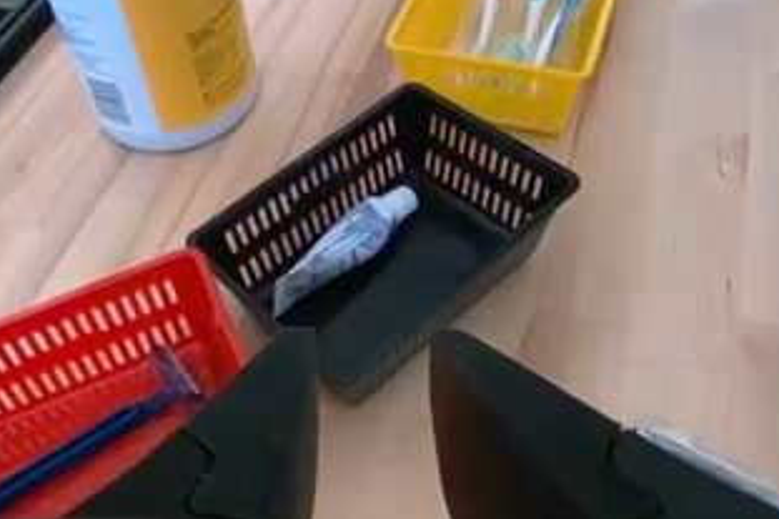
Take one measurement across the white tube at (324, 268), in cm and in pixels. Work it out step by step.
True span ≈ 10.0 cm
Edges: (274, 317), (409, 187)
Span in the image = √((409 - 274)² + (317 - 187)²) = 187 px
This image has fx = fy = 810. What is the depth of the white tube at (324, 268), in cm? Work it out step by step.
Depth = focal length × true span / span in the image = 810 × 10.0 / 187 = 43.3 cm
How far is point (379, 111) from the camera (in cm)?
42.5
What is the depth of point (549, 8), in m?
0.482
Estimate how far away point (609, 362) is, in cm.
37.3
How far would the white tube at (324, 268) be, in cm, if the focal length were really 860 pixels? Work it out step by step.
Depth = focal length × true span / span in the image = 860 × 10.0 / 187 = 46.0 cm
